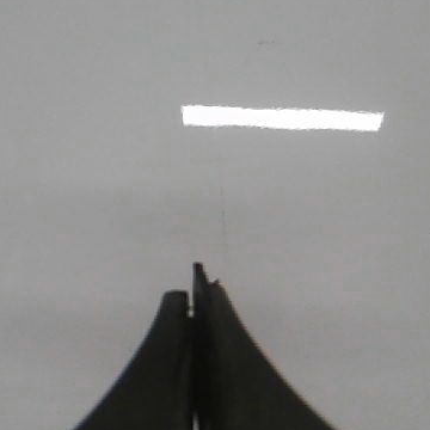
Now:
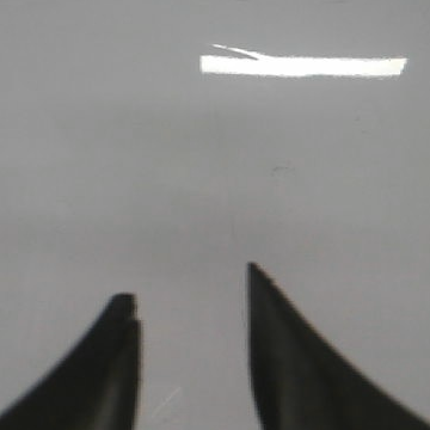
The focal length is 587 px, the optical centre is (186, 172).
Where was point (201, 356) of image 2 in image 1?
[175, 269]
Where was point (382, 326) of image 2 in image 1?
[387, 228]
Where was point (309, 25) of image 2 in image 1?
out of view
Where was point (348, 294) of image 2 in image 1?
[346, 189]
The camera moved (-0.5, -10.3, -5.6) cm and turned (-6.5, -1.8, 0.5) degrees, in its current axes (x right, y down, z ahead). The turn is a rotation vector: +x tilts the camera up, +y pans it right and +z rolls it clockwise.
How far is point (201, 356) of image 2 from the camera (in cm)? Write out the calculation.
Same point in image 1: (175, 269)
Lens distortion: small
Corrected for the turn = (175, 269) rotated by (6.5, 1.8, -0.5) degrees = (194, 202)
Shift in y = 202 - 356 = -154 px
Pixels from centre = 202 - 172 = 30 px
Depth = (focal length * move down - pixels from centre * move ahead) / shift = (587 * (-10.3) - 30 * (-5.6)) / (-154) = (-6046.1 - (-168)) / (-154) = -5878.1 / (-154) = 38.2 cm
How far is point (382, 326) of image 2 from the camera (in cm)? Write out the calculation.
Same point in image 1: (387, 228)
Lens distortion: small
Corrected for the turn = (387, 228) rotated by (6.5, 1.8, -0.5) degrees = (407, 160)
Shift in y = 160 - 326 = -166 px
Pixels from centre = 160 - 172 = -12 px
Depth = (focal length * move down - pixels from centre * move ahead) / shift = (587 * (-10.3) - (-12) * (-5.6)) / (-166) = (-6046.1 - 67.2) / (-166) = -6113.3 / (-166) = 36.8 cm
